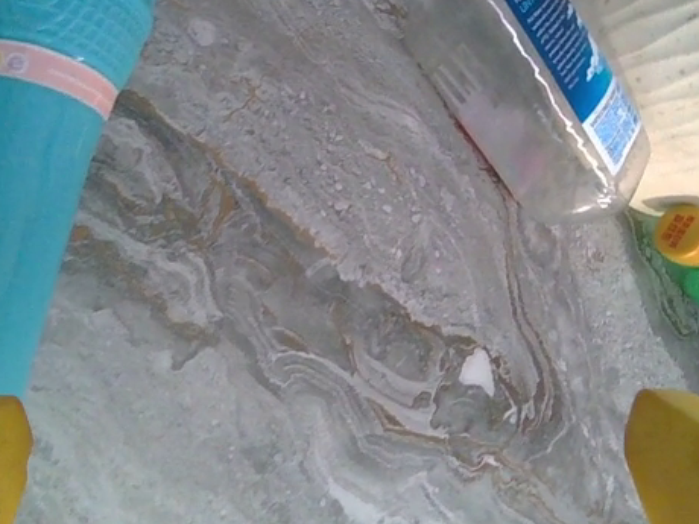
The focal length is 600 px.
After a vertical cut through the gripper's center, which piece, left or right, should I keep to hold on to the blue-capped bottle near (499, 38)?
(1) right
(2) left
1
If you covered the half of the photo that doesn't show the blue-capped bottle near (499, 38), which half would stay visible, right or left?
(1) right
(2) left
1
